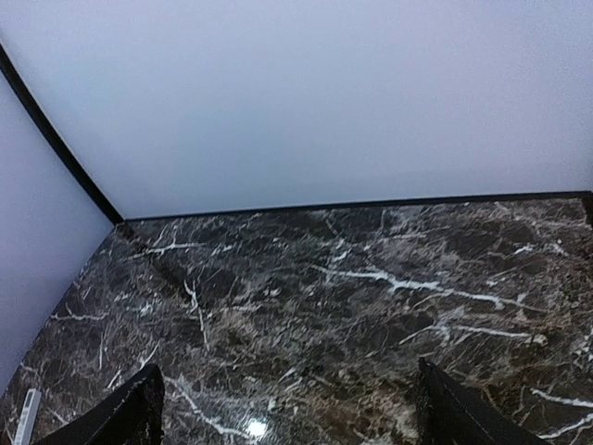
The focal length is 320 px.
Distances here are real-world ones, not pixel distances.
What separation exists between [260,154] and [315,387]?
0.386 m

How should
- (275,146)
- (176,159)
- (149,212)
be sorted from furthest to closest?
(149,212)
(176,159)
(275,146)

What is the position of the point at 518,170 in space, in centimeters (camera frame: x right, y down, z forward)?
(34.4, -8.0, 38.4)

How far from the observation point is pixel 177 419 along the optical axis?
343 mm

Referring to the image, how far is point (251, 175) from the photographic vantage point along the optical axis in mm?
594

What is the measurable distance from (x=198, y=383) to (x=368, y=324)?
0.770ft

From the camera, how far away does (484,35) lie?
284 millimetres

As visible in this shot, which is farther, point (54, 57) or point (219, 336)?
point (54, 57)

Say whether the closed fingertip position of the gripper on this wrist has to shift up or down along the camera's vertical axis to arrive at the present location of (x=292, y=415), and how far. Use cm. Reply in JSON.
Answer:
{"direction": "down", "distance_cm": 15.7}

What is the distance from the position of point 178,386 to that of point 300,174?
392 millimetres

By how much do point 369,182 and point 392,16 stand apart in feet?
0.875

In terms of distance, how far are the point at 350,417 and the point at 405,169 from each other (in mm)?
358

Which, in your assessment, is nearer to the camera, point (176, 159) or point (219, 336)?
point (219, 336)

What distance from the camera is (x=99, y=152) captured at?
72.1 centimetres

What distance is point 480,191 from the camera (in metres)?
0.436

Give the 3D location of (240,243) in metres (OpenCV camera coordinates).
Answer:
(-0.085, 0.035, 0.563)

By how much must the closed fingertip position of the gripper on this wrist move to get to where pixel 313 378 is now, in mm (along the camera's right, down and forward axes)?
(29, 123, 235)

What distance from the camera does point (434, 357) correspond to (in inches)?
11.43

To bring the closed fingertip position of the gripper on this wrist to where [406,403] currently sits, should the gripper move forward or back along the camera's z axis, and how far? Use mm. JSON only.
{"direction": "forward", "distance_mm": 174}

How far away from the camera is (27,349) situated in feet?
2.003

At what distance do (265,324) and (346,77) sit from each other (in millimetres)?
351

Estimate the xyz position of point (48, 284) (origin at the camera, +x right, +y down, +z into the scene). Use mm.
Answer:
(-675, 171, 710)

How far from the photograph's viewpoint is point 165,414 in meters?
0.353

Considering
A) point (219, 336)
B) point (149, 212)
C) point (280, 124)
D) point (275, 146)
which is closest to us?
point (219, 336)

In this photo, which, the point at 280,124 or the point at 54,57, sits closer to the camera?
the point at 280,124

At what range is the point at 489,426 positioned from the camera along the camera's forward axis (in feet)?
0.174

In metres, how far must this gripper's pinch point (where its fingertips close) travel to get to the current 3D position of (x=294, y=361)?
0.284
